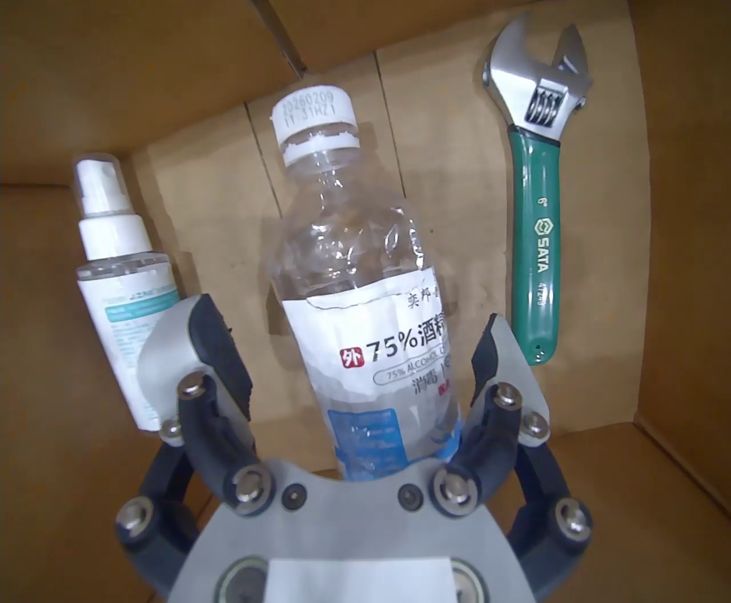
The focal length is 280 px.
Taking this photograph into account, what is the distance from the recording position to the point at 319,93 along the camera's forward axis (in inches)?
3.41

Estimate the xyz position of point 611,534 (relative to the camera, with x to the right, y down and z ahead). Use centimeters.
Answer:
(11.1, 10.1, 10.4)

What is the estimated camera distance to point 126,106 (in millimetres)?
97

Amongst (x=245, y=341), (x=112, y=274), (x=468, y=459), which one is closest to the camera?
(x=468, y=459)

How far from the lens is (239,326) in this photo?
16.0cm

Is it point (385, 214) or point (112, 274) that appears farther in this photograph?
point (112, 274)

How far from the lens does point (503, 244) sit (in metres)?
0.134

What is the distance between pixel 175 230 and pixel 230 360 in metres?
0.088

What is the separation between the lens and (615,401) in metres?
0.149

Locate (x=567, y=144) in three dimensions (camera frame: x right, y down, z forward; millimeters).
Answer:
(97, -72, 118)

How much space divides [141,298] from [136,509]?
9.8cm

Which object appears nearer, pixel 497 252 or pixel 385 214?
pixel 385 214

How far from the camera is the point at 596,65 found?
0.344 feet

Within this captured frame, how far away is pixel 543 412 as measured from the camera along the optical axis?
83 mm

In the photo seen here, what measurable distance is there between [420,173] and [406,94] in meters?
0.033

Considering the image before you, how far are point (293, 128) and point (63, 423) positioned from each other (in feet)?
0.604

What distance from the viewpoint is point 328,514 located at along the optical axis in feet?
0.179
